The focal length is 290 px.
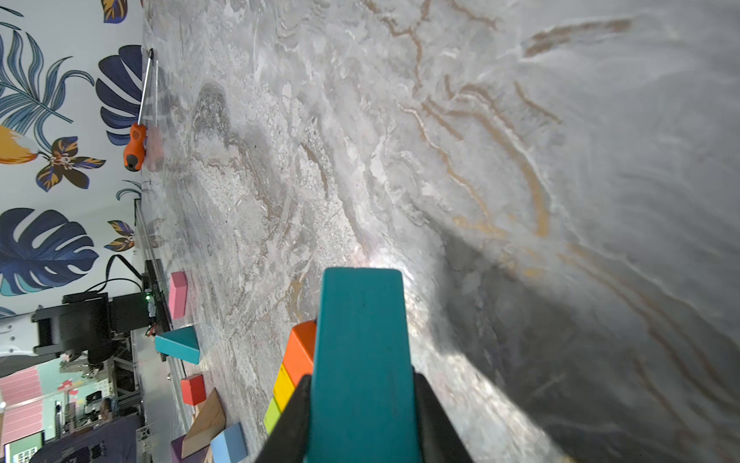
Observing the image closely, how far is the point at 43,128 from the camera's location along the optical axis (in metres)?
0.535

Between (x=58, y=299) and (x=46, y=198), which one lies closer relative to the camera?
(x=46, y=198)

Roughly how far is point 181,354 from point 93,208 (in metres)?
0.535

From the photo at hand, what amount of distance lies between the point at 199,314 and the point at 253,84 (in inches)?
10.10

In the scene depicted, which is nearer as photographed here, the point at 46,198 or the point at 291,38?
the point at 291,38

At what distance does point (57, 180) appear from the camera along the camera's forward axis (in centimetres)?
58.9

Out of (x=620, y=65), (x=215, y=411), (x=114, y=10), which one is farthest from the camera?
(x=114, y=10)

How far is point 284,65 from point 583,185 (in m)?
0.164

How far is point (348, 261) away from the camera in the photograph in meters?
0.144

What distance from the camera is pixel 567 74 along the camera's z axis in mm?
77

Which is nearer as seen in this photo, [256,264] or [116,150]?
[256,264]

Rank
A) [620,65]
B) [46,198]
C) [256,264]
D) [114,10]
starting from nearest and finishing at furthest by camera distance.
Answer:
[620,65], [256,264], [114,10], [46,198]

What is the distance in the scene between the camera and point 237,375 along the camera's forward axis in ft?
0.863

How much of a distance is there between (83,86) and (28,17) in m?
0.107

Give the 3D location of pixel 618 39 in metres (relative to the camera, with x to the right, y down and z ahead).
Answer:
(0.060, -0.043, 0.070)

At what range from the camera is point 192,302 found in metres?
0.354

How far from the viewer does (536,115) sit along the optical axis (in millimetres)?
83

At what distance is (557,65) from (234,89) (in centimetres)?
22.0

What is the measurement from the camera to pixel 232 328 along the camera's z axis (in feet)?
0.864

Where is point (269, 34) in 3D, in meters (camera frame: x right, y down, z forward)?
(-0.063, -0.116, 0.179)

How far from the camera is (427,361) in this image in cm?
11.5

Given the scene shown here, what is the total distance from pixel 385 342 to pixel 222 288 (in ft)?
0.792

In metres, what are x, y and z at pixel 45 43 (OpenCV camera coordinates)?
(-0.562, -0.303, 0.482)
